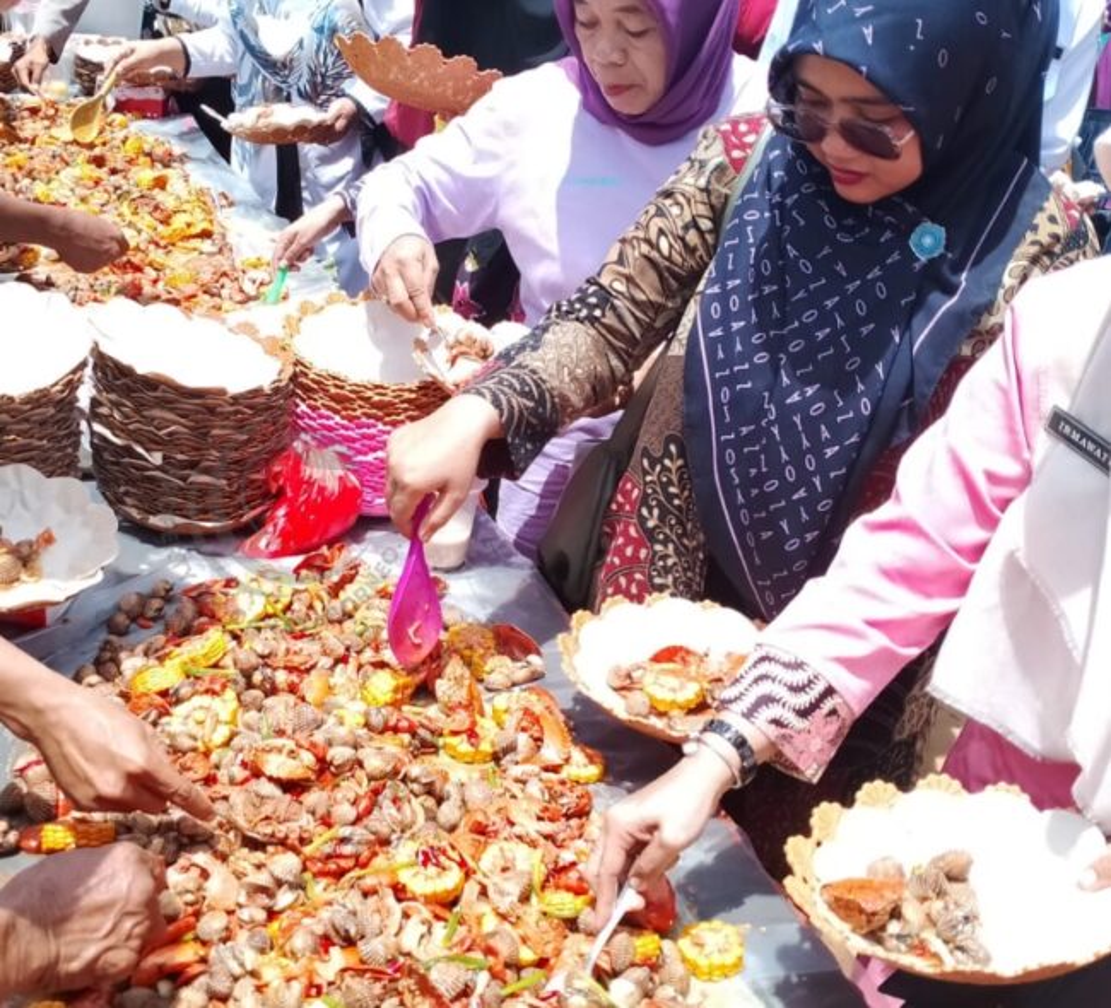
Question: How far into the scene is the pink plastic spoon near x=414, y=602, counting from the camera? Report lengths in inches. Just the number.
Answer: 78.8

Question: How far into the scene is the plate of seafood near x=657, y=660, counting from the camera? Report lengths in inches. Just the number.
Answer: 77.9

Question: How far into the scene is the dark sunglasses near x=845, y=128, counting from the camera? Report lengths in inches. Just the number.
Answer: 74.7

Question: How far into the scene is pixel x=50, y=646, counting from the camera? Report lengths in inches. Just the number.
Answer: 79.8

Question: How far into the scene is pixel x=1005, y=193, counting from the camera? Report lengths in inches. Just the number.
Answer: 77.8

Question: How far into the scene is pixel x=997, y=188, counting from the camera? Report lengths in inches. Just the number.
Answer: 77.8

